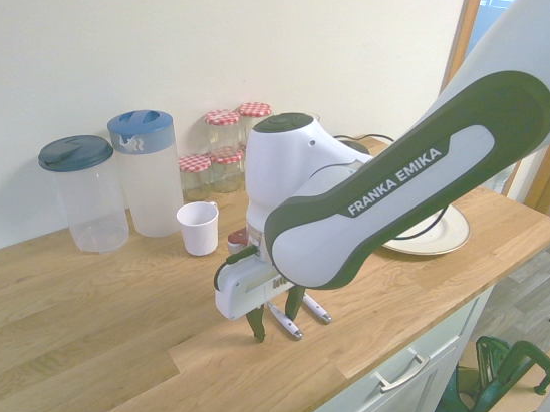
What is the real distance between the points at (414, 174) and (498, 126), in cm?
6.0
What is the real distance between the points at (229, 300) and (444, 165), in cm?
30.9
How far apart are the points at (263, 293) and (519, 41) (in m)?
0.387
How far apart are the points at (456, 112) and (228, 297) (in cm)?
33.2
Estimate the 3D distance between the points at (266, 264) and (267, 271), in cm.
1.3
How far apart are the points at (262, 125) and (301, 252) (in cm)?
16.1
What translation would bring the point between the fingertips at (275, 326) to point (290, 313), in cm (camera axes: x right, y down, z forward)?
2.6, -1.9, 1.2
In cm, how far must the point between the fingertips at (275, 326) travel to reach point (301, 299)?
6.3
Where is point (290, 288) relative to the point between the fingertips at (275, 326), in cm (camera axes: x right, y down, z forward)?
2.3, -6.5, -1.8
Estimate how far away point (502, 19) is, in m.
0.280
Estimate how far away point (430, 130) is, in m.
0.277
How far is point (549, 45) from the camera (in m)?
0.247
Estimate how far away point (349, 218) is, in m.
0.326
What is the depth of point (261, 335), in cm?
60.3
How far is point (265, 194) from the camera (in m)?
0.448
